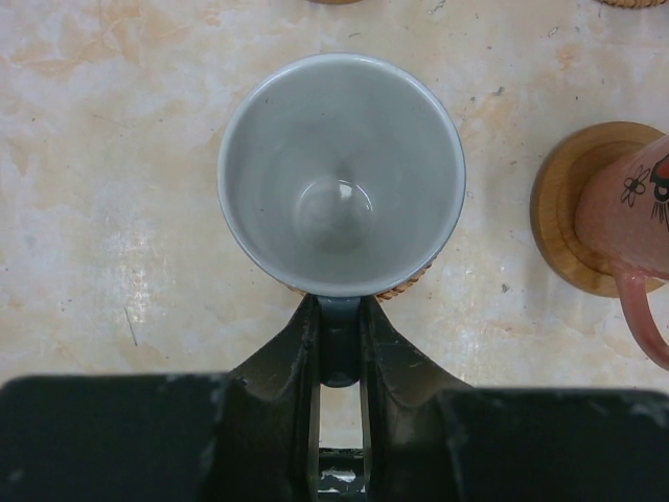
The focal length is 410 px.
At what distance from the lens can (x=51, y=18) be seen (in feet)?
0.659

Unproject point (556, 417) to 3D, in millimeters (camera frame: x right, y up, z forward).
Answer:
(17, -13, 32)

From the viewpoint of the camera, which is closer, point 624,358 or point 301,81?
point 301,81

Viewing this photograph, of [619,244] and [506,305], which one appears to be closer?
[619,244]

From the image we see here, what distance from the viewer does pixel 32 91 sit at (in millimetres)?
201

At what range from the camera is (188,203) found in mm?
204

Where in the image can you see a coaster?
(409,282)

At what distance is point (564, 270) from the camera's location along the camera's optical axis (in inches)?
8.12

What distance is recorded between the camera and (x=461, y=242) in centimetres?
21.0

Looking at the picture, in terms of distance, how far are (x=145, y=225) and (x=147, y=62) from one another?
8.2 cm

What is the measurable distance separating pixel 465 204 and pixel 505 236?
0.027 m

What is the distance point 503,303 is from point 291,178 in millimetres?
133

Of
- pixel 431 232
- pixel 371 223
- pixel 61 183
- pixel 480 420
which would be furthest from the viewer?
pixel 61 183

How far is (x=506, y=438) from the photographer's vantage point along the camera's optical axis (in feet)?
0.102

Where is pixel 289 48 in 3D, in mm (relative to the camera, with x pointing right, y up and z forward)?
(-26, 103, 206)

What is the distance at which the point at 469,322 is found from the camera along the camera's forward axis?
211 mm

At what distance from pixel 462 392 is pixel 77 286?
0.723 feet

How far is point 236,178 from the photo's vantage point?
11.6cm
